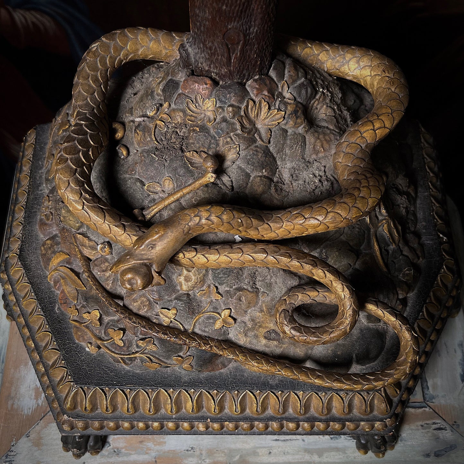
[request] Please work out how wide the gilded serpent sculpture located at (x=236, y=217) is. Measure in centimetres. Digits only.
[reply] 45.4
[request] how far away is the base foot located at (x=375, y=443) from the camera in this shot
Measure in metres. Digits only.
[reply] 1.119
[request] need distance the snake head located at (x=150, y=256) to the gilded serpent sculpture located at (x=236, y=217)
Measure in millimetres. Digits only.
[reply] 97
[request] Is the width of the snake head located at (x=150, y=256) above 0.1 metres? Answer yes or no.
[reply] no
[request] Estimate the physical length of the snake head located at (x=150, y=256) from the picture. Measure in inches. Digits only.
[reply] 3.4
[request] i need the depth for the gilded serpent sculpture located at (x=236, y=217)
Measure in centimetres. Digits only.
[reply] 87.6
